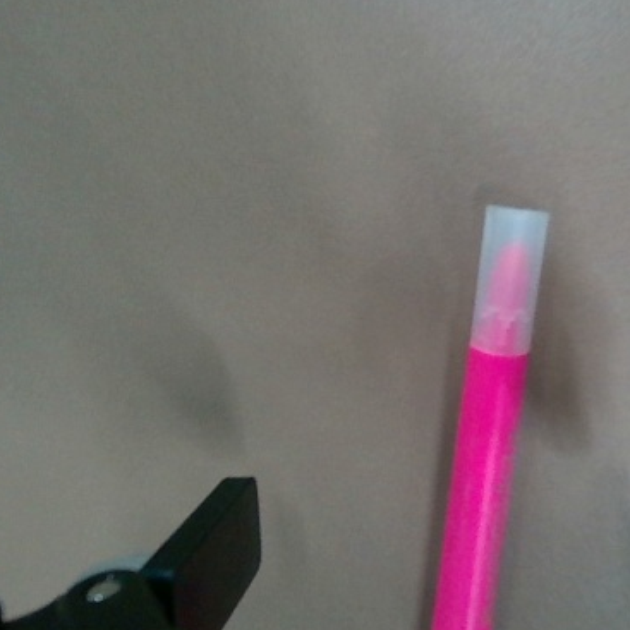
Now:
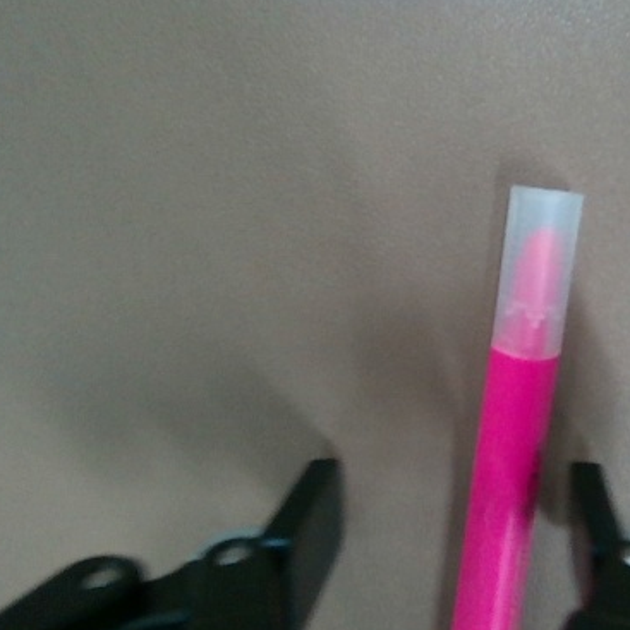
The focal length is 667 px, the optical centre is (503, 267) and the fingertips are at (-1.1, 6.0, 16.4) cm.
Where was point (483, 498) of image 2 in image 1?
[463, 476]
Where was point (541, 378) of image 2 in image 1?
[513, 372]
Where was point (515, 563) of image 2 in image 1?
[491, 537]
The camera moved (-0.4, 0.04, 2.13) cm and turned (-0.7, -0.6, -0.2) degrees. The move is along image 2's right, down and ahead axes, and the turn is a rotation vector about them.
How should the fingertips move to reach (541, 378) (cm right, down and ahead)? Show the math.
Match in image 1: (513, 372)
Lens distortion: small
Corrected for the turn = (513, 372) rotated by (0.7, 0.6, 0.2) degrees = (520, 364)
Parallax in x = 520 - 541 = -21 px
Pixels from centre = 520 - 503 = 17 px
Depth = (focal length * move right - pixels from centre * move ahead) / parallax = (667 * (-0.4) - 17 * 2.13) / (-21) = (-266.8 - 36.21) / (-21) = -303.01 / (-21) = 14.4 cm
Right of the camera = (x - centre x) * depth / focal length = (541 - 503) * 14.4 / 667 = 0.8 cm
Down from the camera = (y - centre y) * depth / focal length = (378 - 267) * 14.4 / 667 = 2.4 cm
From the fingertips = (right, down, depth) - fingertips = (0.8, 2.4, 14.4) - (-1.1, 6.0, 16.4) = (1.9, -3.6, -2.0) cm
Would the fingertips close on that exact spot? no
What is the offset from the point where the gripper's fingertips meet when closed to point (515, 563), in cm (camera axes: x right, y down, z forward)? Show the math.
Match in image 1: (491, 537)
Lens distortion: small
Corrected for the turn = (491, 537) rotated by (0.7, 0.6, 0.2) degrees = (497, 527)
Parallax in y = 527 - 563 = -36 px
Pixels from centre = 527 - 267 = 260 px
Depth = (focal length * move down - pixels from centre * move ahead) / parallax = (667 * 0.04 - 260 * 2.13) / (-36) = (26.68 - 553.8) / (-36) = -527.12 / (-36) = 14.6 cm
Right of the camera = (x - centre x) * depth / focal length = (515 - 503) * 14.6 / 667 = 0.3 cm
Down from the camera = (y - centre y) * depth / focal length = (563 - 267) * 14.6 / 667 = 6.5 cm
From the fingertips = (right, down, depth) - fingertips = (0.3, 6.5, 14.6) - (-1.1, 6.0, 16.4) = (1.4, 0.5, -1.8) cm
Would the fingertips close on that exact spot? yes
